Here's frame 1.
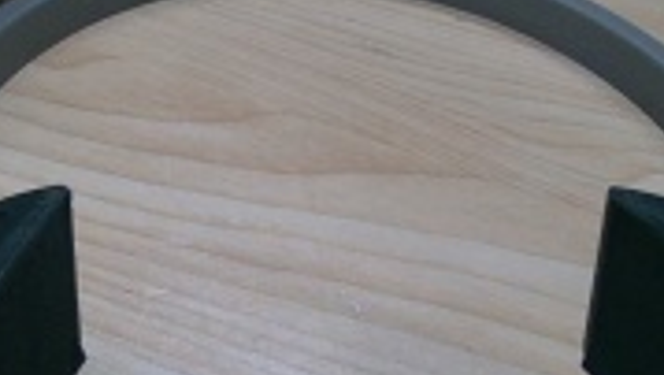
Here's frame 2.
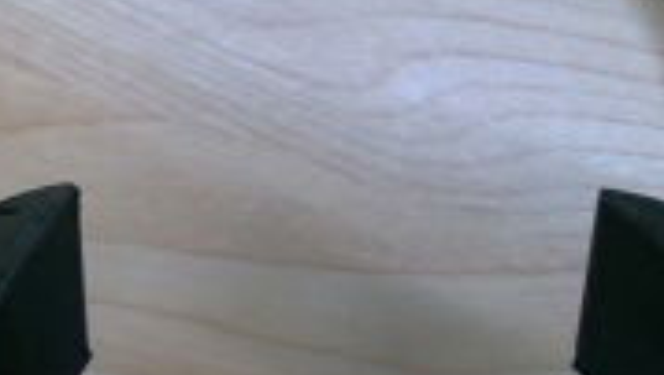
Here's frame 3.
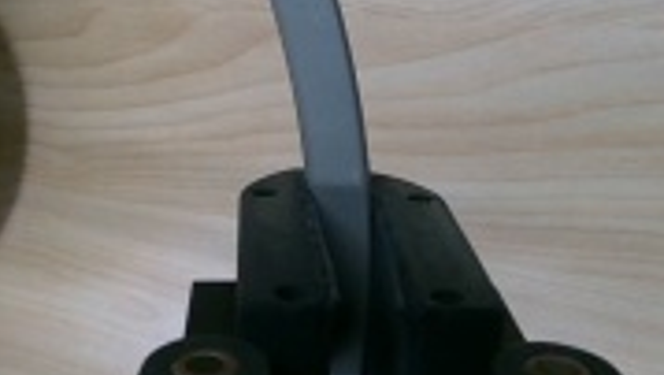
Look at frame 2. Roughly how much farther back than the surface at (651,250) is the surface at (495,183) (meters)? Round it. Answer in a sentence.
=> Depth-wise, the surface at (495,183) exceeds the surface at (651,250) by 0.05 metres.
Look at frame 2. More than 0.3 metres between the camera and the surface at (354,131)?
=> No
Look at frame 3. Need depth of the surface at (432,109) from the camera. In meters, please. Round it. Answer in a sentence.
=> The camera is separated from the surface at (432,109) by 0.31 metres.
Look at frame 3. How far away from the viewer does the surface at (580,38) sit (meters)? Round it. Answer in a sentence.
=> Seen from the camera, the surface at (580,38) lies at a depth of 0.29 metres.
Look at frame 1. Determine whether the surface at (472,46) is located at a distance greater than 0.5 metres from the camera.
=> No
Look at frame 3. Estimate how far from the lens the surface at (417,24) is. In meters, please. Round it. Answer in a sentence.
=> The distance from the camera to the surface at (417,24) is 0.31 metres.
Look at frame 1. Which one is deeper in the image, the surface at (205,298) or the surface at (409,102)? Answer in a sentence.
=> Of the surface at (409,102) and the surface at (205,298), the more distant from the viewpoint is the surface at (409,102).
